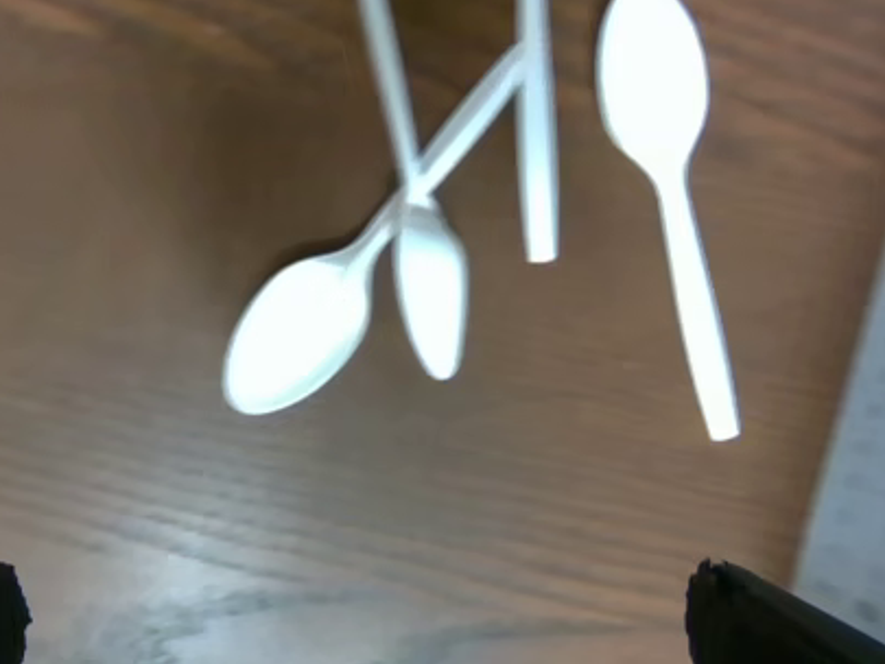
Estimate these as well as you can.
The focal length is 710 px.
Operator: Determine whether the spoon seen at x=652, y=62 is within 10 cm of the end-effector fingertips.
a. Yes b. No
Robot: b. No
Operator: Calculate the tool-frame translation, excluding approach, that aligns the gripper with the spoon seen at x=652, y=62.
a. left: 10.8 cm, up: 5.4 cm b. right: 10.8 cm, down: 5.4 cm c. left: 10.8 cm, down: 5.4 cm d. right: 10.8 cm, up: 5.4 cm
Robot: d. right: 10.8 cm, up: 5.4 cm
